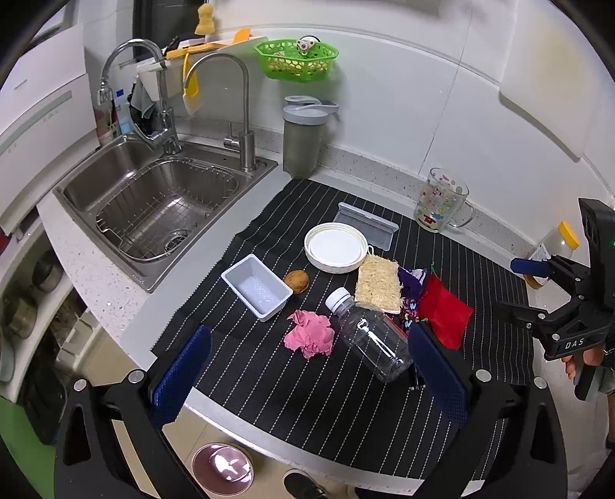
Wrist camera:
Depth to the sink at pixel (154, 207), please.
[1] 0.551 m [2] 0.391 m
[1] 0.551 m
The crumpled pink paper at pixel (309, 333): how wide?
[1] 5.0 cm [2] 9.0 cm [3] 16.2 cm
[1] 5.0 cm
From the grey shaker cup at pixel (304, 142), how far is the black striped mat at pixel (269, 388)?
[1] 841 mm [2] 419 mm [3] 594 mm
[2] 419 mm
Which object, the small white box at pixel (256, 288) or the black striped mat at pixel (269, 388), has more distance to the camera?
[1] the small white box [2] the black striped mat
[1] the small white box
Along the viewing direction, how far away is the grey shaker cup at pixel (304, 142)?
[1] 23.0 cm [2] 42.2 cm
[2] 42.2 cm
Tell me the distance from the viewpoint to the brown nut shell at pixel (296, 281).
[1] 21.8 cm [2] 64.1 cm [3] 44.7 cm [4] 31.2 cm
[4] 31.2 cm
